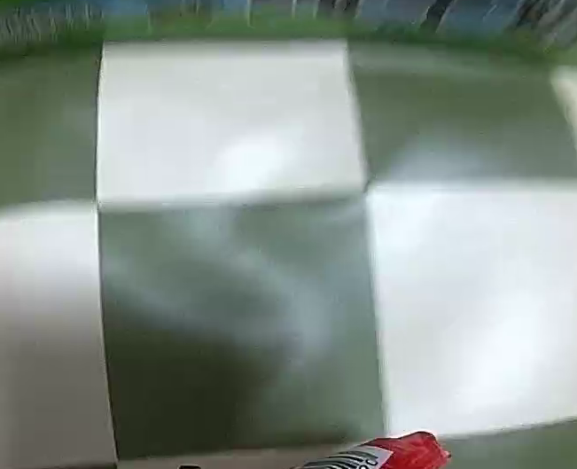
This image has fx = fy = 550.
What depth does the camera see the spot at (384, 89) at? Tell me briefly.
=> It's roughly 0.163m from the lens.
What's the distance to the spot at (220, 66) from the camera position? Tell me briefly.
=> Approximately 0.160m.
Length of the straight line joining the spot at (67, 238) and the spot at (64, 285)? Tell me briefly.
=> About 0.013m, straight-line.
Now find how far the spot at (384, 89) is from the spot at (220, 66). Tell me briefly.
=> They're about 0.050m apart.
